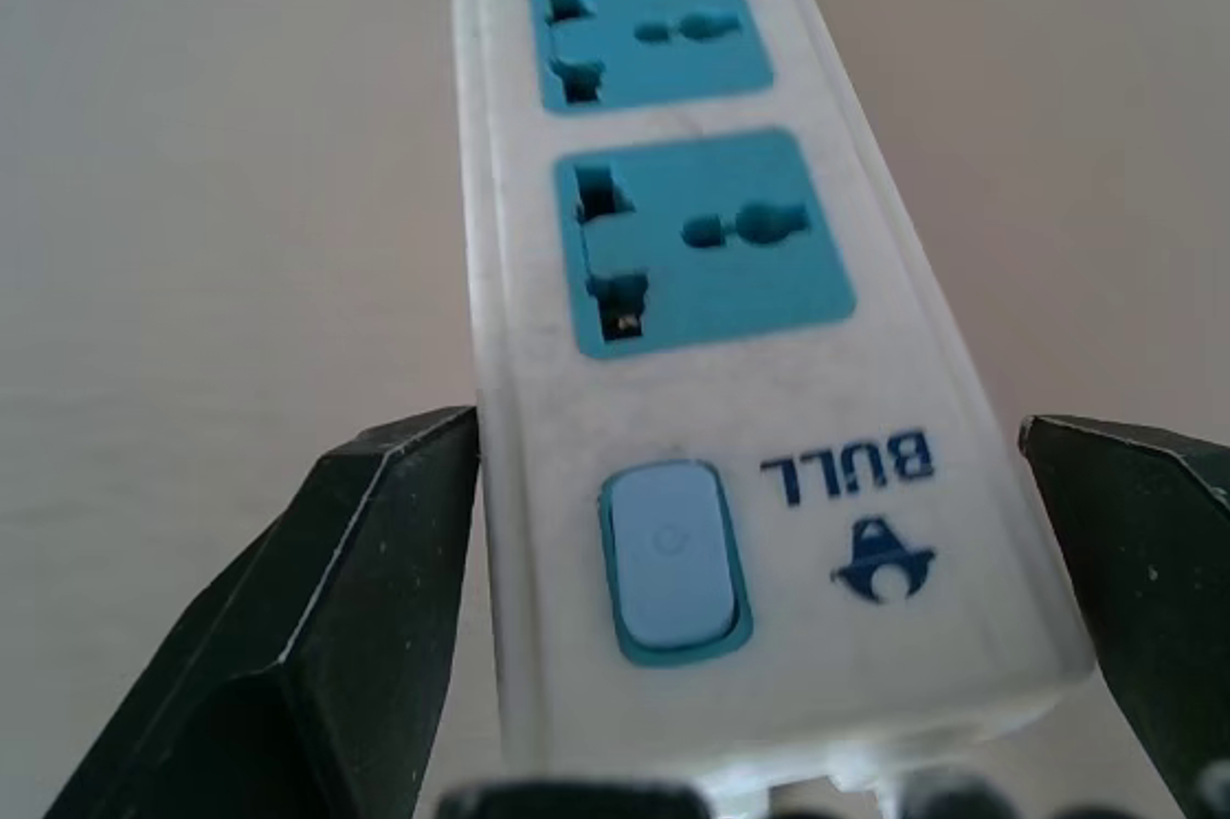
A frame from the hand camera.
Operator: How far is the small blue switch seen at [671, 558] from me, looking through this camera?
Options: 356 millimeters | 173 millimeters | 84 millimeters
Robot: 84 millimeters
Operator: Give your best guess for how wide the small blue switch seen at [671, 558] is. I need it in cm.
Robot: 1.3 centimeters.
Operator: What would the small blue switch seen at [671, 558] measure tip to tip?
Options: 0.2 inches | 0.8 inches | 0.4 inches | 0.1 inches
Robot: 0.8 inches
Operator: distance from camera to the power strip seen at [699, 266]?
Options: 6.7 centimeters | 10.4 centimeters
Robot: 10.4 centimeters
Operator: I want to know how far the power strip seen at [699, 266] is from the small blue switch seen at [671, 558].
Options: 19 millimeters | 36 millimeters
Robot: 36 millimeters
